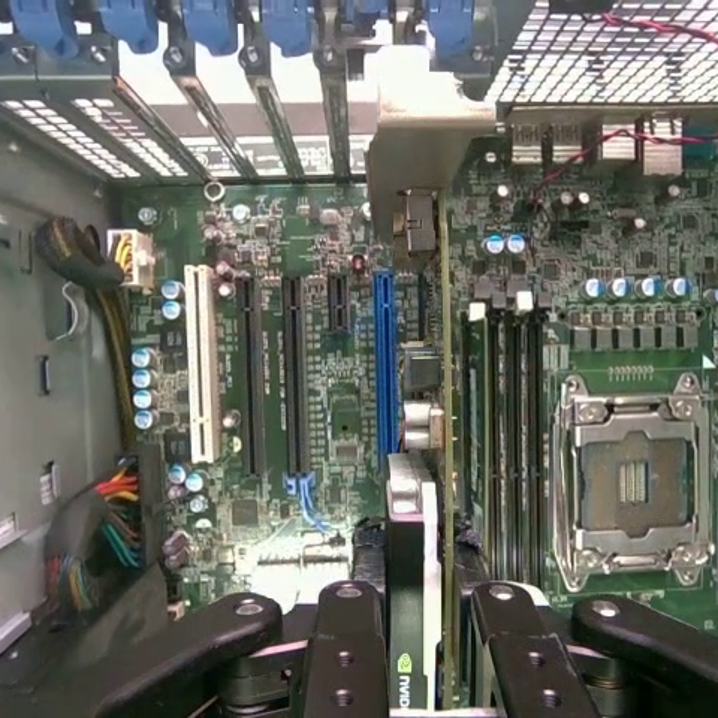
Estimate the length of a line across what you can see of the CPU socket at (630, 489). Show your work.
True size ~ 8.3 cm
Edges: (627, 395), (633, 570)
Size in pixels = sqrt((633 - 627)**2 + (570 - 395)**2) = 175 px
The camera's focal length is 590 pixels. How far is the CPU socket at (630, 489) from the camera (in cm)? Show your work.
Depth = focal length * true size / size in pixels = 590 * 8.3 / 175 = 28.0 cm
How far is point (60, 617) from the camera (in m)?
0.195
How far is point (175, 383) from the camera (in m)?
0.266
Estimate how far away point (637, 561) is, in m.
0.276
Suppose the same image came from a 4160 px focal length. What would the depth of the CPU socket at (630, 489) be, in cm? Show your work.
Depth = focal length * true size / size in pixels = 4160 * 8.3 / 175 = 197.3 cm
